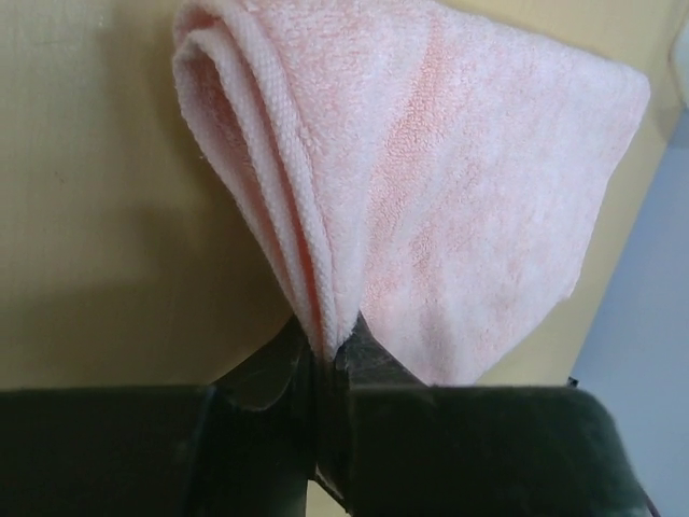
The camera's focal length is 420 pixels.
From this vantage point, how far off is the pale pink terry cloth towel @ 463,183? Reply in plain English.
The camera is separated from the pale pink terry cloth towel @ 463,183 by 18.7 centimeters.
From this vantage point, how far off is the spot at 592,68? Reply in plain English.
The camera is separated from the spot at 592,68 by 23.4 centimeters.
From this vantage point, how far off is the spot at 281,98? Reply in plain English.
The camera is separated from the spot at 281,98 by 9.7 centimeters.
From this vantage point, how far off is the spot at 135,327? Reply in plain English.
The camera is separated from the spot at 135,327 by 11.9 centimeters.
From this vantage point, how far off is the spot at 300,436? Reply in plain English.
The camera is separated from the spot at 300,436 by 8.1 centimeters.
